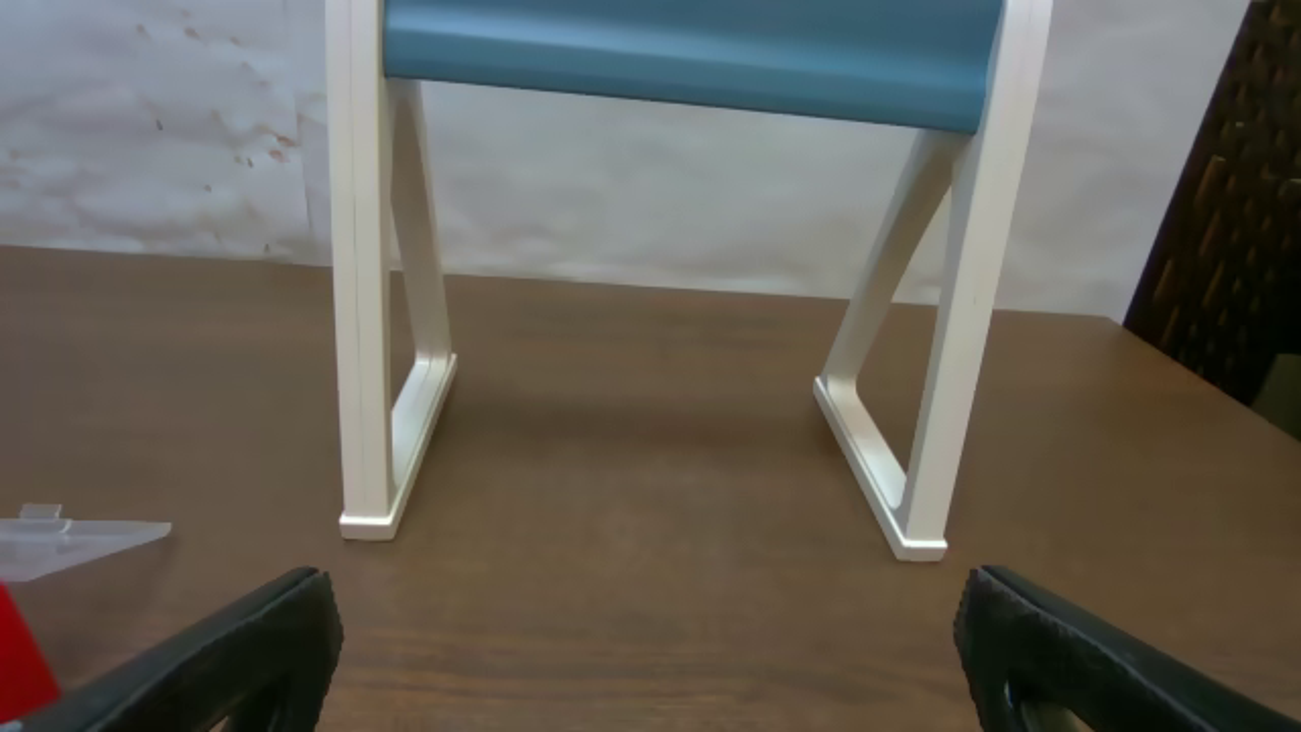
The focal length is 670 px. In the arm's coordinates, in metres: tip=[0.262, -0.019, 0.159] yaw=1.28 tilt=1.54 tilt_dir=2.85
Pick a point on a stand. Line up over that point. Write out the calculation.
Stand: pixel (692, 59)
Spot straight below the gripper: below the picture
Error right in the picture: about 0.010 m
Error up in the picture: about 0.233 m
Picture right, in the arm's axes = (cos(yaw), sin(yaw)) = (cos(1.28), sin(1.28)) = (0.287, 0.958)
Picture up, in the arm's axes = (-sin(yaw), cos(yaw)) = (-0.958, 0.287)
Move = error right * picture right + error up * picture up = 0.010 * (0.287, 0.958) + 0.233 * (-0.958, 0.287) = (-0.220, 0.076) m
Goal = tip + move = (0.262, -0.019) + (-0.220, 0.076) = (0.042, 0.057) m
Distance to move = sqrt((-0.220)^2 + 0.076^2) = 0.233 m
Lined up already (within 0.02 m)? 0.233 >= 0.02, so no
